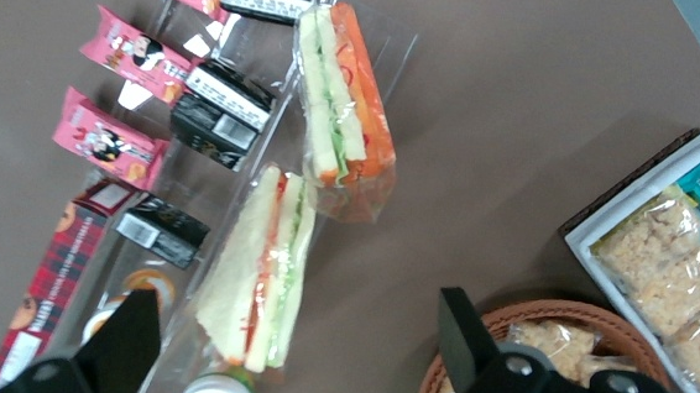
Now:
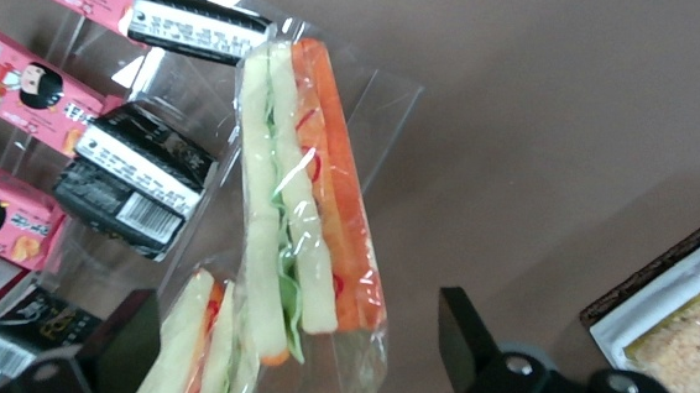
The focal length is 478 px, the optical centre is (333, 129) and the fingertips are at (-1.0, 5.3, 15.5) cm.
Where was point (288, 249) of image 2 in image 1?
[335, 119]
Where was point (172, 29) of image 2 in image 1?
[249, 0]
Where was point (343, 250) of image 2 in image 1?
[368, 121]
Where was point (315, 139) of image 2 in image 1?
[348, 60]
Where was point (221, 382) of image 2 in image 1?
[290, 231]
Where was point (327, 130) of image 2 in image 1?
[355, 54]
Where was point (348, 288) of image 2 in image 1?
[371, 141]
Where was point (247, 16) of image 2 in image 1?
out of view
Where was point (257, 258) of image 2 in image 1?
[316, 124]
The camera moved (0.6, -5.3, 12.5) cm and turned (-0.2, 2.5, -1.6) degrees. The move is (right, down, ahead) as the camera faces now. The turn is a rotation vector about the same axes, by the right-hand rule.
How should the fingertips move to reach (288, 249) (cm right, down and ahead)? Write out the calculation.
Same point in image 1: (335, 119)
Lens distortion: small
Corrected for the turn = (335, 119) rotated by (0.2, -2.5, 1.6) degrees = (314, 117)
Disparity in y = 117 − 249 = -132 px
Pixels from centre = 117 − 129 = -12 px
Depth = (focal length × move down − pixels from centre × move ahead) ÷ disparity = (478 × (-5.3) − (-12) × 12.5) ÷ (-132) = (-2533.4 − (-150)) ÷ (-132) = -2383.4 ÷ (-132) = 18.1 cm
Right of the camera = (x − centre x) × depth ÷ focal length = (288 − 333) × 18.1 ÷ 478 = -1.7 cm
Down from the camera = (y − centre y) × depth ÷ focal length = (249 − 129) × 18.1 ÷ 478 = 4.5 cm
From the fingertips = (right, down, depth) − fingertips = (-1.7, 4.5, 18.1) − (-1.0, 5.3, 15.5) = (-0.7, -0.8, 2.6) cm
Is that point where the fingertips would close? no
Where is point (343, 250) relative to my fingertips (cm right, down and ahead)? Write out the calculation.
Same point in image 1: (368, 121)
Lens distortion: small
Corrected for the turn = (368, 121) rotated by (0.2, -2.5, 1.6) degrees = (347, 120)
Disparity in y = 120 − 250 = -130 px
Pixels from centre = 120 − 129 = -9 px
Depth = (focal length × move down − pixels from centre × move ahead) ÷ disparity = (478 × (-5.3) − (-9) × 12.5) ÷ (-130) = (-2533.4 − (-112.5)) ÷ (-130) = -2420.9 ÷ (-130) = 18.6 cm
Right of the camera = (x − centre x) × depth ÷ focal length = (343 − 333) × 18.6 ÷ 478 = 0.4 cm
Down from the camera = (y − centre y) × depth ÷ focal length = (250 − 129) × 18.6 ÷ 478 = 4.7 cm
From the fingertips = (right, down, depth) − fingertips = (0.4, 4.7, 18.6) − (-1.0, 5.3, 15.5) = (1.4, -0.6, 3.1) cm
Is that point where the fingertips would close? no
